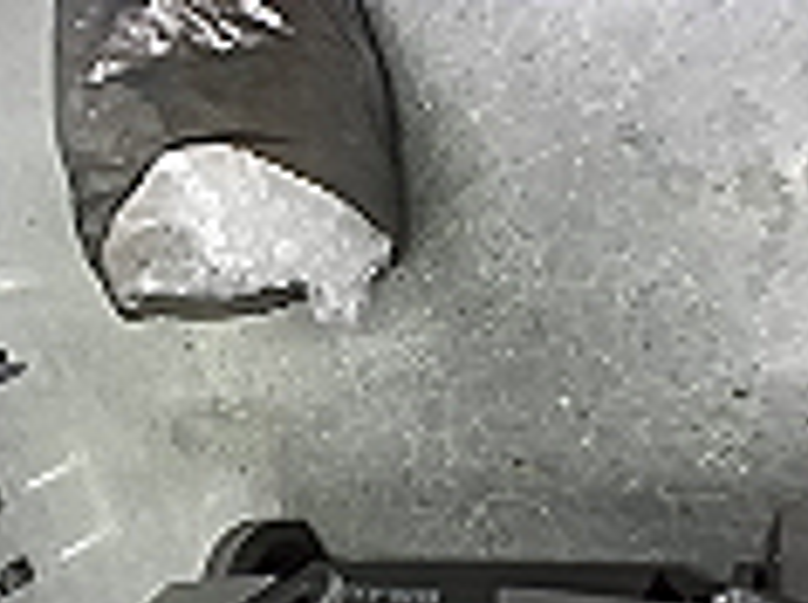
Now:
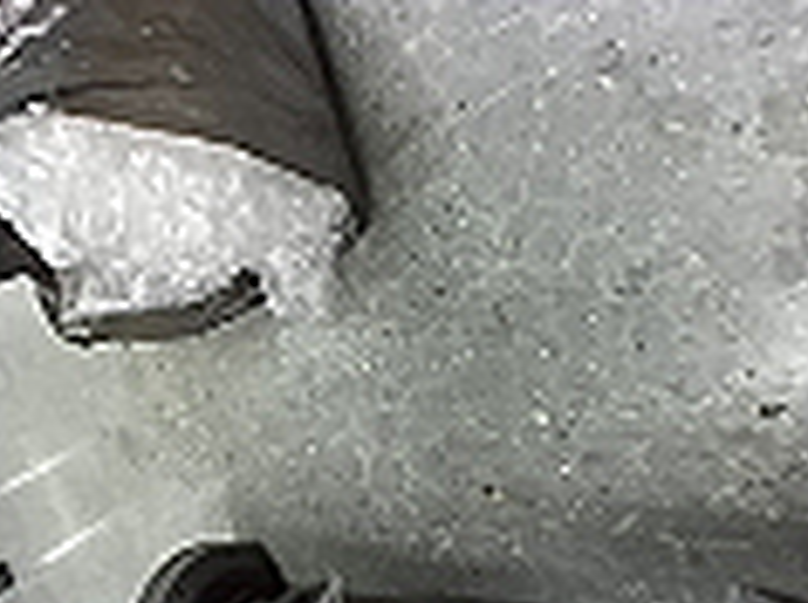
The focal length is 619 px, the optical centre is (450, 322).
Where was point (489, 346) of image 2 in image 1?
[526, 345]
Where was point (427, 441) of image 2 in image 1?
[469, 424]
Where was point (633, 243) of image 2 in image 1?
[643, 267]
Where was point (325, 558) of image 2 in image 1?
[364, 530]
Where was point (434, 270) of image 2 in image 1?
[484, 284]
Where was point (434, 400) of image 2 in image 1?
[477, 390]
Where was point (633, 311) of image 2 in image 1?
[642, 318]
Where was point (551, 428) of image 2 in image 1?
[574, 410]
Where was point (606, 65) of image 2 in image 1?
[627, 137]
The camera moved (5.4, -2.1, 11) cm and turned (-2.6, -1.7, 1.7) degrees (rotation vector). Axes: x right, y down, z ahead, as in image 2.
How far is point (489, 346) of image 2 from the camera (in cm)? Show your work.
Same point in image 1: (526, 345)
Lens distortion: small
Without the rotation = (526, 345) rotated by (2.6, 1.7, -1.7) degrees = (545, 314)
Shift in x = 545 - 489 = 56 px
Pixels from centre = 545 - 450 = 95 px
Depth = (focal length × move right - pixels from centre × move ahead) / shift = (619 × 5.4 - 95 × 11) / 56 = (3342.6 - 1045) / 56 = 2297.6 / 56 = 41.0 cm
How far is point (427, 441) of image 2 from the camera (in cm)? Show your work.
Same point in image 1: (469, 424)
Lens distortion: small
Without the rotation = (469, 424) rotated by (2.6, 1.7, -1.7) degrees = (490, 395)
Shift in x = 490 - 427 = 63 px
Pixels from centre = 490 - 450 = 40 px
Depth = (focal length × move right - pixels from centre × move ahead) / shift = (619 × 5.4 - 40 × 11) / 63 = (3342.6 - 440) / 63 = 2902.6 / 63 = 46.1 cm
